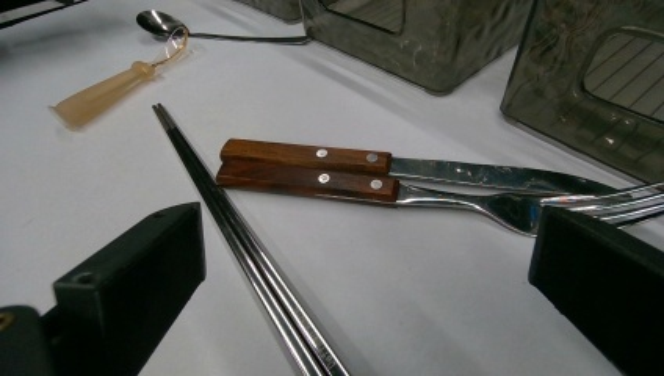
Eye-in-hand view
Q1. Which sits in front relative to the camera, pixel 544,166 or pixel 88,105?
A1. pixel 544,166

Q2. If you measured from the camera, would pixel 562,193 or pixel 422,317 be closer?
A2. pixel 422,317

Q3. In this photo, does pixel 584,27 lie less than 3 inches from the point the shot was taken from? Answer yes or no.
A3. no

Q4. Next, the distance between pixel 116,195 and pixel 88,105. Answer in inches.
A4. roughly 3.8 inches

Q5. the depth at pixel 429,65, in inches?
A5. roughly 8.2 inches

